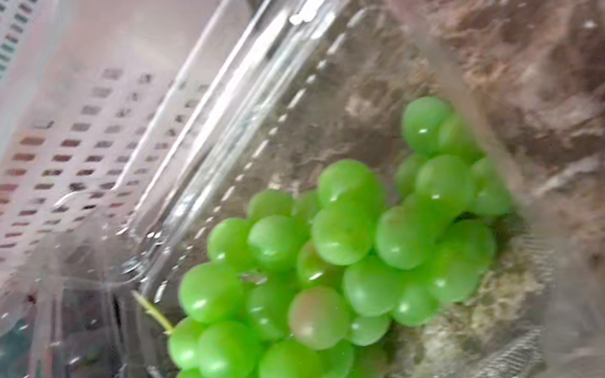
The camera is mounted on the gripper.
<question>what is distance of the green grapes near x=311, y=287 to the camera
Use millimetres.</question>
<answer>That's 160 millimetres.</answer>
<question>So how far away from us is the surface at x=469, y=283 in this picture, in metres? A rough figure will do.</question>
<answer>Looks like 0.15 metres.</answer>
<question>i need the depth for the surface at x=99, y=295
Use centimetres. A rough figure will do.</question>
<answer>Estimated at 26 centimetres.</answer>
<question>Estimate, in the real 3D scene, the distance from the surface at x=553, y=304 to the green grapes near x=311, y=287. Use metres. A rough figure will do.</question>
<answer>It comes to 0.08 metres.</answer>
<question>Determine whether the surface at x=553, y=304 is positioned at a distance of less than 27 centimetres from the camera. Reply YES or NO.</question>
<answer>YES</answer>
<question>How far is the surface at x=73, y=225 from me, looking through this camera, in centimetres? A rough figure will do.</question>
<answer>I'd estimate 29 centimetres.</answer>
